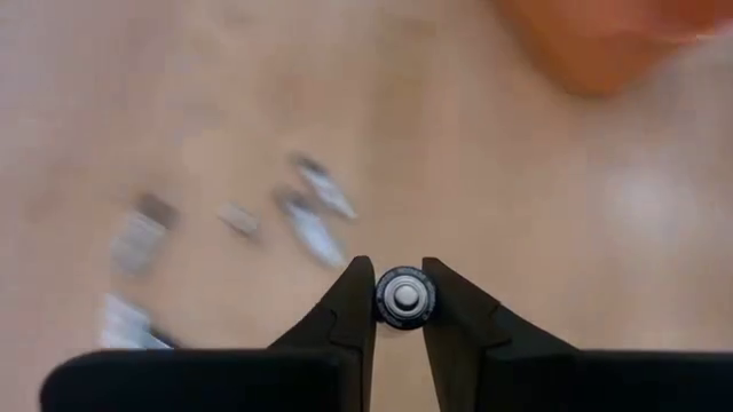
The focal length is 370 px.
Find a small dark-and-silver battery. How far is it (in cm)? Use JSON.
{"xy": [406, 287], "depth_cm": 8.4}
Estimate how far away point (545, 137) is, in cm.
26.7
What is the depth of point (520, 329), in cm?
6.5
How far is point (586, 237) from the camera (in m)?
0.247
